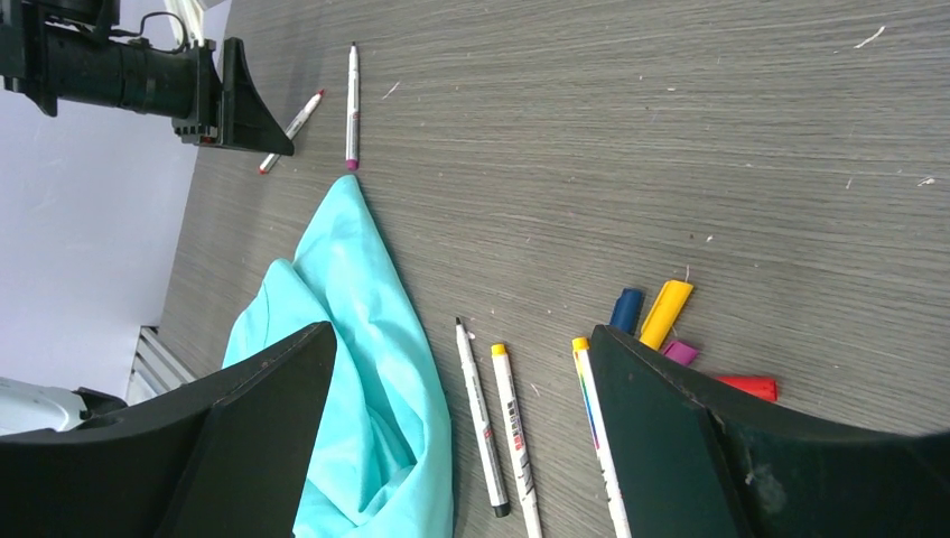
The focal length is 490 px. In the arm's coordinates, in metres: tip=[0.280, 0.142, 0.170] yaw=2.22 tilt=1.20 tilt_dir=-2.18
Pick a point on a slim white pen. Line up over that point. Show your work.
Slim white pen: pixel (500, 353)
Spot straight below the gripper: (641, 354)
Offset right in the picture ~ -0.091 m
Offset up in the picture ~ 0.004 m
Picture right, in the arm's axes = (cos(yaw), sin(yaw)) = (cos(2.22), sin(2.22)) = (-0.605, 0.797)
Picture up, in the arm's axes = (-sin(yaw), cos(yaw)) = (-0.797, -0.605)
Move = offset right * picture right + offset up * picture up = -0.091 * (-0.605, 0.797) + 0.004 * (-0.797, -0.605) = (0.052, -0.075) m
Target = tip + move = (0.280, 0.142) + (0.052, -0.075) = (0.332, 0.067) m
Distance to move = sqrt(0.052**2 + (-0.075)**2) = 0.091 m
Lined up already (within 0.02 m)? 0.091 >= 0.02, so no
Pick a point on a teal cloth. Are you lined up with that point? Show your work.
Teal cloth: pixel (378, 488)
Spot straight below the gripper: (641, 354)
Offset right in the picture ~ -0.177 m
Offset up in the picture ~ -0.086 m
Picture right, in the arm's axes = (cos(yaw), sin(yaw)) = (cos(2.22), sin(2.22)) = (-0.605, 0.797)
Picture up, in the arm's axes = (-sin(yaw), cos(yaw)) = (-0.797, -0.605)
Move = offset right * picture right + offset up * picture up = -0.177 * (-0.605, 0.797) + (-0.086) * (-0.797, -0.605) = (0.176, -0.089) m
Target = tip + move = (0.280, 0.142) + (0.176, -0.089) = (0.456, 0.053) m
Distance to move = sqrt(0.176**2 + (-0.089)**2) = 0.197 m
Lined up (within 0.02 m)? 0.197 >= 0.02, so no
